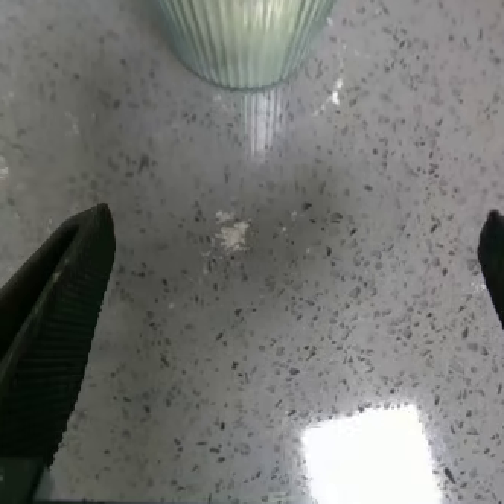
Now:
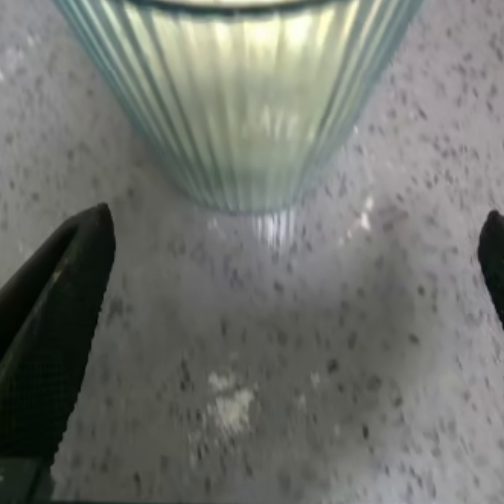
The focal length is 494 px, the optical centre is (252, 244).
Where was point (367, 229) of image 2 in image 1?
[337, 103]
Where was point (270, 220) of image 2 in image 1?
[262, 95]
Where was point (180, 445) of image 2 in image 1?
[195, 259]
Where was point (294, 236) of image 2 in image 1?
[280, 108]
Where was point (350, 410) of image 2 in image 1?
[318, 236]
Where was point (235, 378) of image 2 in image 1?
[234, 213]
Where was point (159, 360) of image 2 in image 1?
[178, 200]
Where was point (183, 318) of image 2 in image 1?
[196, 170]
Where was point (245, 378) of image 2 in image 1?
[242, 213]
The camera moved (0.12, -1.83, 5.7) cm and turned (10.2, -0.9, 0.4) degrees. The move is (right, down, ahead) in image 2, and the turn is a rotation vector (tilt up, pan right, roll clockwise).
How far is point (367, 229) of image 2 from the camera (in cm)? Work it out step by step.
Same point in image 1: (337, 103)
Lens distortion: small
Without the rotation = (337, 103) rotated by (-10.2, 0.9, -0.4) degrees = (341, 194)
Disparity in y = 194 - 229 = -35 px
Pixels from centre = 194 - 244 = -50 px
Depth = (focal length * move down - pixels from centre * move ahead) / disparity = (494 * (-1.83) - (-50) * 5.7) / (-35) = (-904.02 - (-285)) / (-35) = -619.02 / (-35) = 17.7 cm
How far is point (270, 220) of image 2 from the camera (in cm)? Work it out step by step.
Same point in image 1: (262, 95)
Lens distortion: small
Without the rotation = (262, 95) rotated by (-10.2, 0.9, -0.4) degrees = (269, 187)
Disparity in y = 187 - 220 = -33 px
Pixels from centre = 187 - 244 = -57 px
Depth = (focal length * move down - pixels from centre * move ahead) / disparity = (494 * (-1.83) - (-57) * 5.7) / (-33) = (-904.02 - (-324.9)) / (-33) = -579.12 / (-33) = 17.5 cm
